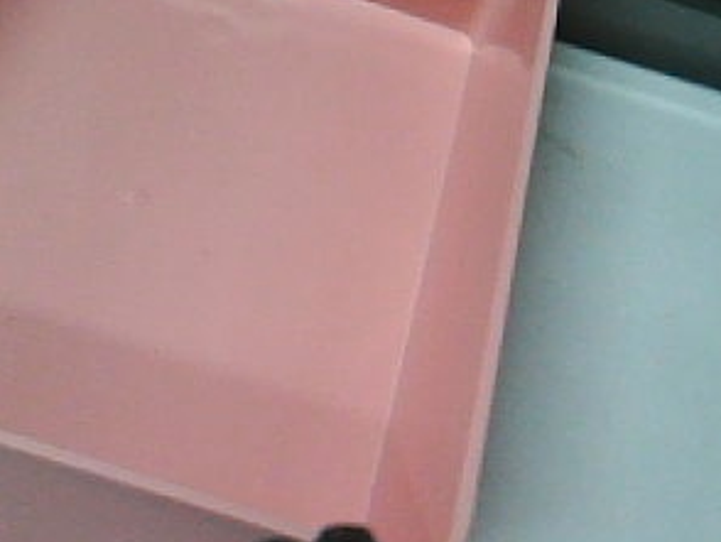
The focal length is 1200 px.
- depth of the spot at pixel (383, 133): 19.4in
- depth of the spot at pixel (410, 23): 21.2in
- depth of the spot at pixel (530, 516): 16.0in
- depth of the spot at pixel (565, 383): 17.4in
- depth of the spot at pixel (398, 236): 18.2in
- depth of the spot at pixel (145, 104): 18.5in
